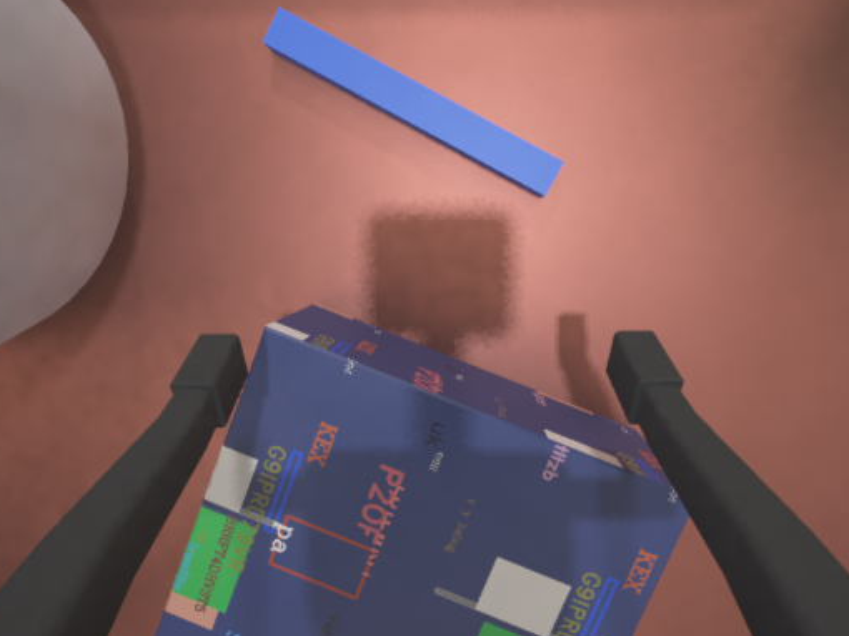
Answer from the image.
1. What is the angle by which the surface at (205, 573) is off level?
approx. 0 degrees
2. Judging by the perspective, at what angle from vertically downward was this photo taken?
approx. 10 degrees
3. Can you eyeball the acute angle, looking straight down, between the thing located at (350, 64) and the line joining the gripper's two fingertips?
approx. 29 degrees
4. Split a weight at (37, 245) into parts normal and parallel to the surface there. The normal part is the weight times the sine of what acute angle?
approx. 10 degrees
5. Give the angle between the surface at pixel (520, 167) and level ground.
approx. 0 degrees
